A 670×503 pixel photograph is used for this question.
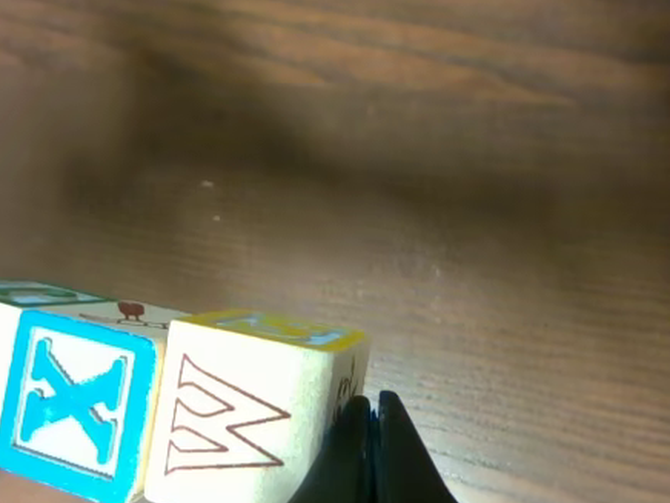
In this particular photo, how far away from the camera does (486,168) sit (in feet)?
0.682

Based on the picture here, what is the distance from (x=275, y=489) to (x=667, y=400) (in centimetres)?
16.8

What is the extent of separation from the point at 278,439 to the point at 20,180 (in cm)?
25.5

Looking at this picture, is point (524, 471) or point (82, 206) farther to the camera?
point (82, 206)

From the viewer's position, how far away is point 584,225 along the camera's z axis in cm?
19.5

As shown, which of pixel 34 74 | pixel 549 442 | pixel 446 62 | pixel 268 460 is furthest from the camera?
pixel 34 74

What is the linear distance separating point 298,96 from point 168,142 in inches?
2.74

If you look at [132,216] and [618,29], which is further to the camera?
[132,216]

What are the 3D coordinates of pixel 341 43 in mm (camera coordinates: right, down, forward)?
(4, -97, 232)

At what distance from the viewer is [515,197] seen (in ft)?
0.667

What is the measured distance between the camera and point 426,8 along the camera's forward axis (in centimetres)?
22.3

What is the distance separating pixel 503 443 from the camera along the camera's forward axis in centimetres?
19.3

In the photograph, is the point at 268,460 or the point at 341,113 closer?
the point at 268,460

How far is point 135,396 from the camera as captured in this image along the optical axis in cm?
8.8

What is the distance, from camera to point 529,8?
0.211 metres

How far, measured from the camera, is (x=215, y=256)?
9.27 inches

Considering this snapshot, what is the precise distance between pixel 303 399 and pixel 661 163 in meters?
0.183

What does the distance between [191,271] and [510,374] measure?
149 mm

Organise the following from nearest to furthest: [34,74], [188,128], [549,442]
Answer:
[549,442] → [188,128] → [34,74]

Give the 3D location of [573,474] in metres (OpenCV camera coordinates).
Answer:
(0.092, 0.086, 0.186)

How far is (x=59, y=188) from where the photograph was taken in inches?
10.36

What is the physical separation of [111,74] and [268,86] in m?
0.089

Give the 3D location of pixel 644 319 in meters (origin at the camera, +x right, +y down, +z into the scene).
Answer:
(0.120, 0.026, 0.185)
